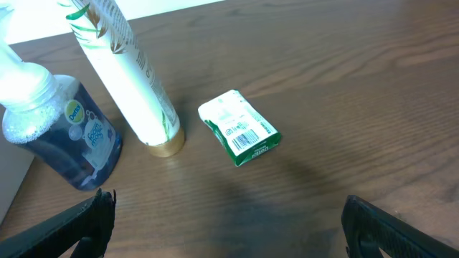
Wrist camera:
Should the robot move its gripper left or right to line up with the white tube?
left
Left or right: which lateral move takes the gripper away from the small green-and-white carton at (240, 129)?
left
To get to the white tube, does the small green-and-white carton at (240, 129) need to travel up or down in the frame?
up
